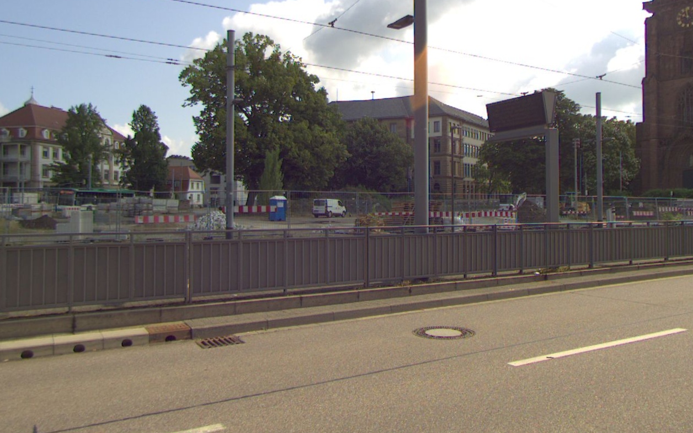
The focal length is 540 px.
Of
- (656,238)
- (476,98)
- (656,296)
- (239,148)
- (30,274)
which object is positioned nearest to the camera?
(30,274)

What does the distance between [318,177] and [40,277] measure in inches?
2420

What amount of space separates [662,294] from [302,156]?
5461 cm

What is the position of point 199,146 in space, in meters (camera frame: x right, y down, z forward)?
(-17.74, -8.13, 65.28)

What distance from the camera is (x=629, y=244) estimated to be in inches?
491

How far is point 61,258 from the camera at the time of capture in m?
6.64

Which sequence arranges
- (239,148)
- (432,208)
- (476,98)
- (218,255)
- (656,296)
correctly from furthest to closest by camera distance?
(239,148) → (432,208) → (476,98) → (656,296) → (218,255)

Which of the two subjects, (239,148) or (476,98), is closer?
(476,98)

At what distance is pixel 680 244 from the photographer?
44.6 feet

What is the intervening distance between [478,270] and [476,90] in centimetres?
326

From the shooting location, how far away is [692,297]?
29.5 ft

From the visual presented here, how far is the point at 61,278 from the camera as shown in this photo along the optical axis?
261 inches

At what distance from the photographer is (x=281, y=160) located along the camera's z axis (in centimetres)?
5106

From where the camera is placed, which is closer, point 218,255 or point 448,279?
point 218,255

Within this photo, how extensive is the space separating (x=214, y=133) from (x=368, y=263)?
5858cm

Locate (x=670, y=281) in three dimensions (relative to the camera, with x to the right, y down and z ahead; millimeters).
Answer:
(6402, 1230, 10819)

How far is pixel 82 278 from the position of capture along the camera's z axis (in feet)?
22.1

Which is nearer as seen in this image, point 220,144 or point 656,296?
point 656,296

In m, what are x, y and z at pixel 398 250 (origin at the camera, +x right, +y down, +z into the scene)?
(0.87, 0.54, 9.12)

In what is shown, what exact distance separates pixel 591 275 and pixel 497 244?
7.44 feet

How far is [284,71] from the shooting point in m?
66.9

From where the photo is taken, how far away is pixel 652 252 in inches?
508

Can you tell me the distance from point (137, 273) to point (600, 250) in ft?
31.5
